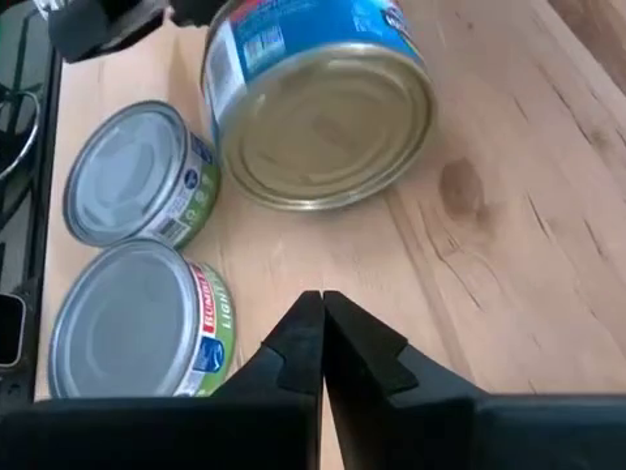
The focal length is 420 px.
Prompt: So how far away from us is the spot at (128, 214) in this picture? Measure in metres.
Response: 0.207 m

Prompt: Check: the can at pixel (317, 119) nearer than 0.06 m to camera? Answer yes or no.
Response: no

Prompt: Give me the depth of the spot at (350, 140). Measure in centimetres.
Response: 15.4 cm

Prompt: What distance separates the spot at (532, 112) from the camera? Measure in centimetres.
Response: 17.8 cm

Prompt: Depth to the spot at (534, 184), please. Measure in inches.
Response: 6.6 in

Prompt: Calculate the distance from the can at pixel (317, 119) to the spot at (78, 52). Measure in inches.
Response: 4.5 in

